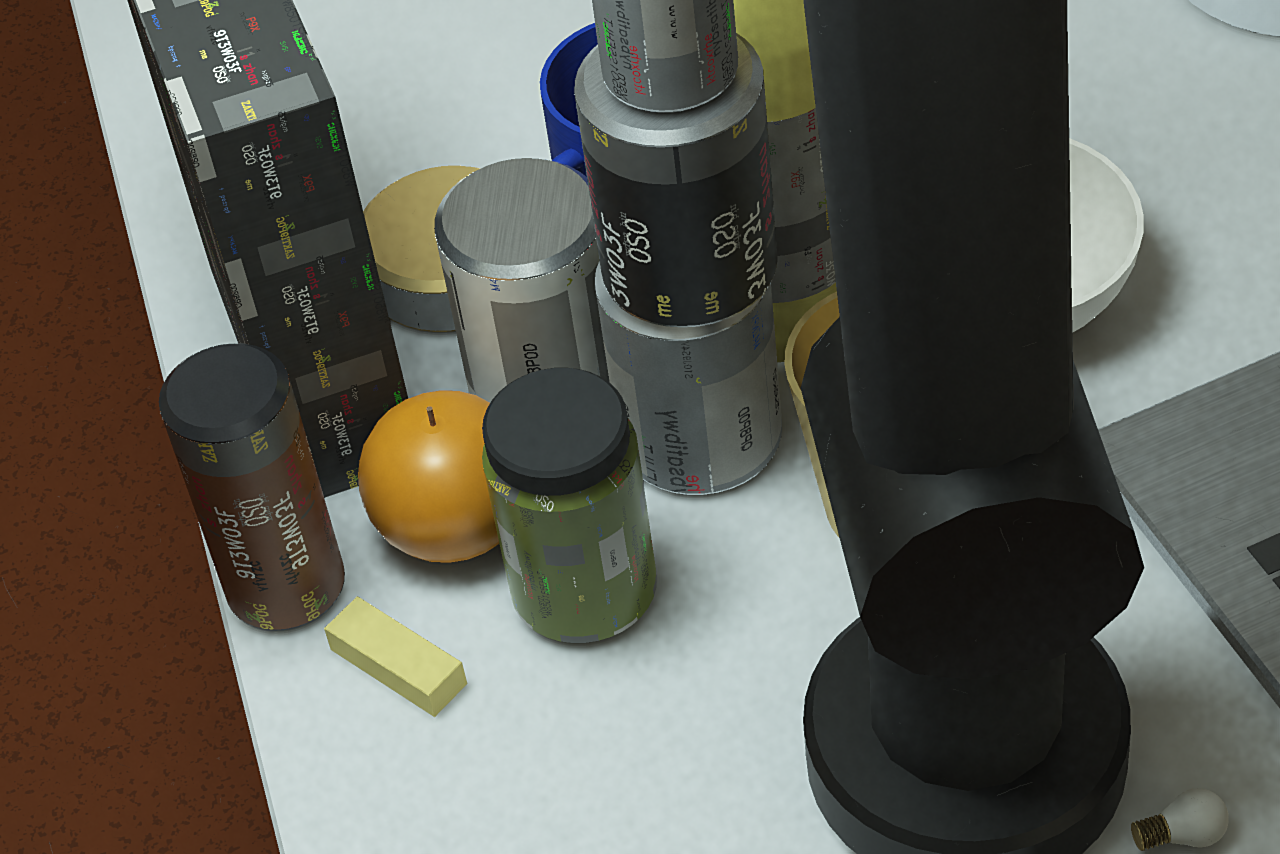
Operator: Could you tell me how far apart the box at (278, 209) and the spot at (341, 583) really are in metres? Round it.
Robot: 0.18 m
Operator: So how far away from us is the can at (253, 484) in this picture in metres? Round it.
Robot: 1.06 m
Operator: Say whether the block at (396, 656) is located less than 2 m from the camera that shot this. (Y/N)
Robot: Y
